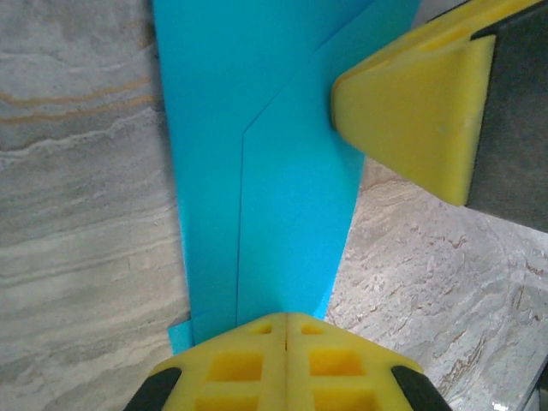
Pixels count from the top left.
does the paper at (274, 171) sit further than 14 cm away from the lens -> no
Which is the closer of the two, the spot at pixel (163, 27) or the spot at pixel (525, 257)? -> the spot at pixel (163, 27)
How much distance separates the camera from the spot at pixel (61, 230) (cm)? -> 6.2 cm
I'm wondering how far the spot at pixel (280, 237) is from the paper at (274, 171). (in cm) -> 1.8 cm
What's the camera depth reading for the spot at pixel (452, 382) (cm)? -> 16.2 cm
